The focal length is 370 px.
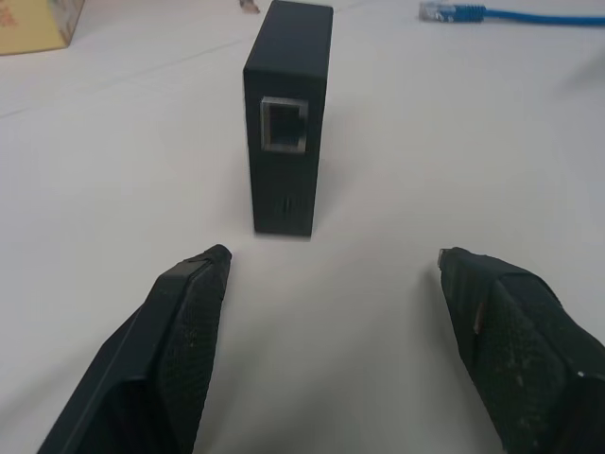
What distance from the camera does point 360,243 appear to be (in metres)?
0.122

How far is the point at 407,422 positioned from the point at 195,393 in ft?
0.157

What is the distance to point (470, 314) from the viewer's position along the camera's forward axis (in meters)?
0.082

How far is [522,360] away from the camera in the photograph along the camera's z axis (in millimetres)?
63

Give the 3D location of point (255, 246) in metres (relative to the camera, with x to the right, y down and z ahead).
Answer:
(-0.015, 0.006, 0.121)

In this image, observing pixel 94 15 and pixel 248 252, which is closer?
pixel 248 252

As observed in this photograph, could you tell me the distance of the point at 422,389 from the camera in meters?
0.089

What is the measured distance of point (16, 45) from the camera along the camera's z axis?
224mm

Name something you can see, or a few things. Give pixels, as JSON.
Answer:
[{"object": "blue Ethernet cable", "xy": [510, 14]}]

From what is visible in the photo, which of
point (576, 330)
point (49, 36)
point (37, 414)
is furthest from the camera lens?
point (49, 36)

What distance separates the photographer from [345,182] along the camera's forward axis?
0.140 m

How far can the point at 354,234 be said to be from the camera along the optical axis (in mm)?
124

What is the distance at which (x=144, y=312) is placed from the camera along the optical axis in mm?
68

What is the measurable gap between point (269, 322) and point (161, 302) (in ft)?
0.130

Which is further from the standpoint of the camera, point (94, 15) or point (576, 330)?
point (94, 15)

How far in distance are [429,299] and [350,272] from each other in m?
0.024

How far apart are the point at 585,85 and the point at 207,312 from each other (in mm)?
225

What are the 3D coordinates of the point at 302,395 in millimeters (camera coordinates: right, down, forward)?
(0, 40, 89)
